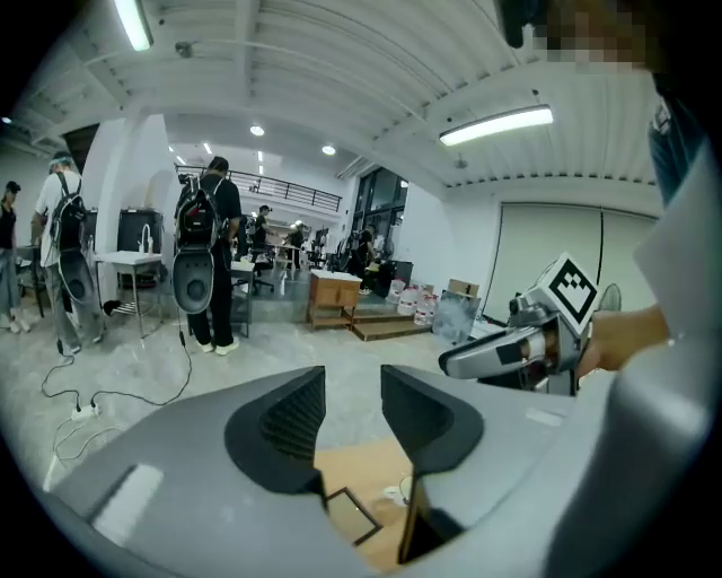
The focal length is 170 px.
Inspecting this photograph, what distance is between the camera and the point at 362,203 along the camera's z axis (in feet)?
19.385

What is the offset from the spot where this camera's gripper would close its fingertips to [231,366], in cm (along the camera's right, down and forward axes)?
(-110.5, 64.3, 109.1)

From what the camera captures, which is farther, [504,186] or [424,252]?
[424,252]

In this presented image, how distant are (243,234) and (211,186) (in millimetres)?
1375

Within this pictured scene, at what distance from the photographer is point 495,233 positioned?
97.78 inches

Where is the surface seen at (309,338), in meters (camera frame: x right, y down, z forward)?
(-0.598, 0.641, 2.019)

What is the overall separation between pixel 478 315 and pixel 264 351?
3.391 m

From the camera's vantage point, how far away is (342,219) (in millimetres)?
6131

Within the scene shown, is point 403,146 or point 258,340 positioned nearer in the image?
point 258,340

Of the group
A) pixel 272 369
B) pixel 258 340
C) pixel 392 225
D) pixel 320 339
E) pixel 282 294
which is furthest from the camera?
pixel 392 225

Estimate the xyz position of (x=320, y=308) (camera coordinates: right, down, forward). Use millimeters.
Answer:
(-544, 327, 2456)

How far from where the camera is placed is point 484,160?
190.7cm

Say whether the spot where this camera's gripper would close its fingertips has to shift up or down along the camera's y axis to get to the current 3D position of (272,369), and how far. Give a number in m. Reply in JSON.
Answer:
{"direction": "down", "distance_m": 0.685}

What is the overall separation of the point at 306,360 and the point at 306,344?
11.71 inches

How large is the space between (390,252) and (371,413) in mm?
4434

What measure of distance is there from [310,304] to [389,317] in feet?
4.346

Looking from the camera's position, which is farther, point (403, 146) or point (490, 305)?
point (490, 305)

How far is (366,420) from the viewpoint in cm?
101.2

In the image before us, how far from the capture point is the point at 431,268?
364.1cm

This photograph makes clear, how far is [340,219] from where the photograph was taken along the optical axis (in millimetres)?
6189

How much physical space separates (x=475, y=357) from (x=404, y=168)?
10.816ft

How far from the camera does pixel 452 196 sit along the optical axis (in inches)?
123.03

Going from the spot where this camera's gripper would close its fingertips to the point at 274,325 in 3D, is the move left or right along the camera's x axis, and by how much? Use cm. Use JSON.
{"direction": "left", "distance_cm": 112.2}

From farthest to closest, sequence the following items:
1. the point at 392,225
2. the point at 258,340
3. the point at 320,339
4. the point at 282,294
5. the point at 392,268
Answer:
the point at 392,225
the point at 392,268
the point at 282,294
the point at 320,339
the point at 258,340

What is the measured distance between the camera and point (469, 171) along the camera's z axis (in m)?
2.315

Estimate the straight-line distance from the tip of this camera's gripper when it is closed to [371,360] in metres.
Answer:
1.843

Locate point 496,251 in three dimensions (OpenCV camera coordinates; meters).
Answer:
(2.549, -0.650, 2.575)
